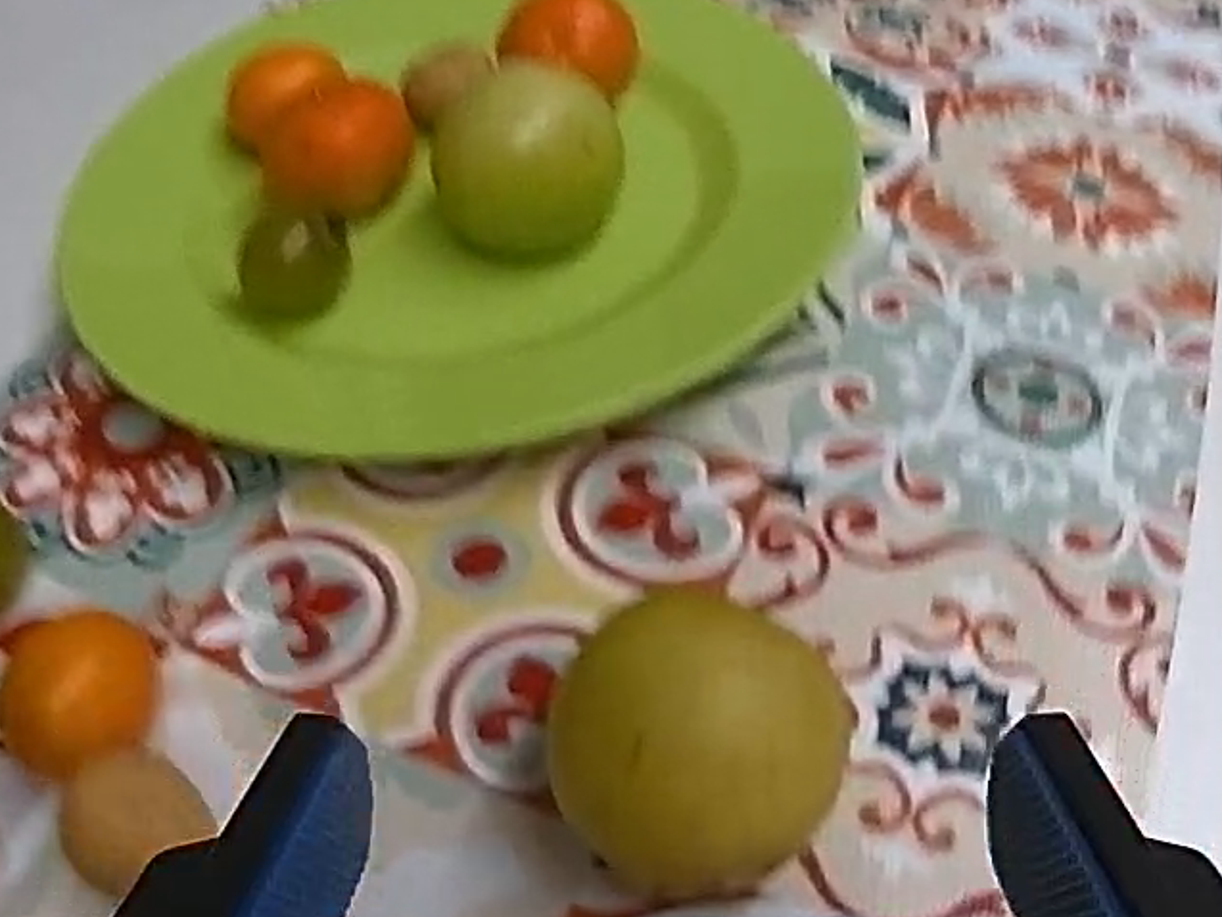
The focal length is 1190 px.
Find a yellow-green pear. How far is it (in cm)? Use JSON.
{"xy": [697, 768], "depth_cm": 16.7}
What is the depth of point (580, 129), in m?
0.279
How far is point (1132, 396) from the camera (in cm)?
27.4
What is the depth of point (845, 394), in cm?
27.4
